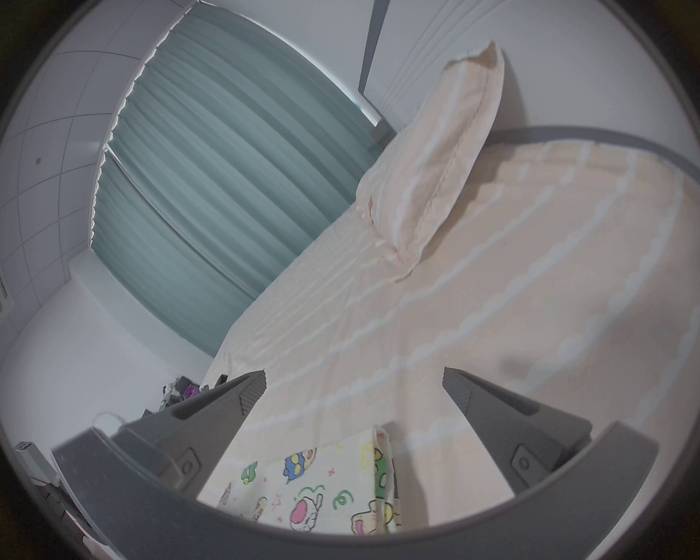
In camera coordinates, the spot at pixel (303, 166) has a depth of 120.0 centimeters.
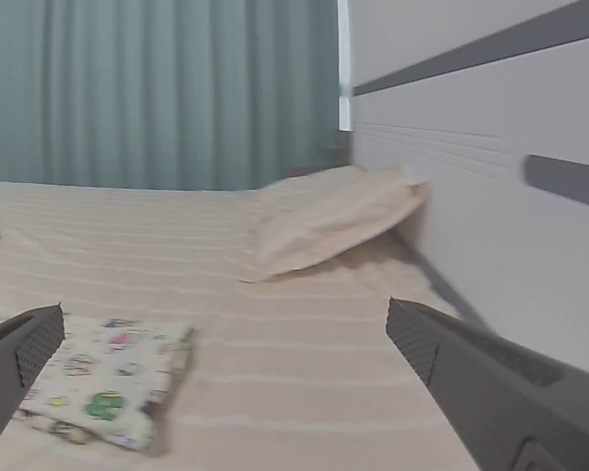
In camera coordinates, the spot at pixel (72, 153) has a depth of 173.9 centimeters.
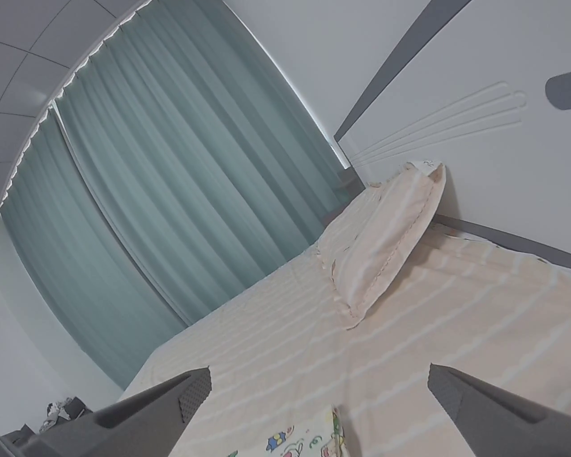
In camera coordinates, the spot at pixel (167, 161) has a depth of 162.6 centimeters.
